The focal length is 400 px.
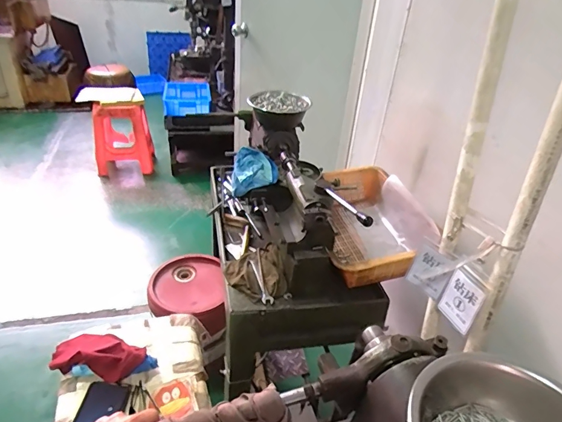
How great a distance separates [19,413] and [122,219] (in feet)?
4.356

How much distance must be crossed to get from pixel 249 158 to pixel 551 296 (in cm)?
70.9

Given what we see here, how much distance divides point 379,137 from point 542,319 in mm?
855

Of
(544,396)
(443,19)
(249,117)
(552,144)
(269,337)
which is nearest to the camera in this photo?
(544,396)

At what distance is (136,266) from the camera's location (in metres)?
2.531

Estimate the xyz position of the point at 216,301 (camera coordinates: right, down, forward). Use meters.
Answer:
(-0.227, 0.316, 1.381)

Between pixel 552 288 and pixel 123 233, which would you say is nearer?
pixel 552 288

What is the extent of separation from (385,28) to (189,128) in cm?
172.5

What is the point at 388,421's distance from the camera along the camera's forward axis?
442 mm

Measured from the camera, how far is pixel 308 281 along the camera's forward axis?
0.901m

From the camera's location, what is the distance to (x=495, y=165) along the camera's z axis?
37.87 inches

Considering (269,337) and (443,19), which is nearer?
(269,337)

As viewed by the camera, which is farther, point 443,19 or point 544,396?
point 443,19

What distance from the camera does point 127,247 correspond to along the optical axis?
252.7 cm

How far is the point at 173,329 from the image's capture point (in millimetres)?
830

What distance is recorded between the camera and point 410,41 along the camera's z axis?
124.1cm

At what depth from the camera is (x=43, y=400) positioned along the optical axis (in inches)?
55.08

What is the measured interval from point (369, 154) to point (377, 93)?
22.9 cm

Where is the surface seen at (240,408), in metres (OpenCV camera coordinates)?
(-0.047, 0.232, 0.465)

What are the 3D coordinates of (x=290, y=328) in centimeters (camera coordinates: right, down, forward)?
(2.3, 27.4, 92.4)

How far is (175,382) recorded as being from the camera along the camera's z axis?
0.727 m

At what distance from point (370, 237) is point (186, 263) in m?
0.740

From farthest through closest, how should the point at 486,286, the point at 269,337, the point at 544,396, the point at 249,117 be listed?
the point at 249,117
the point at 269,337
the point at 486,286
the point at 544,396
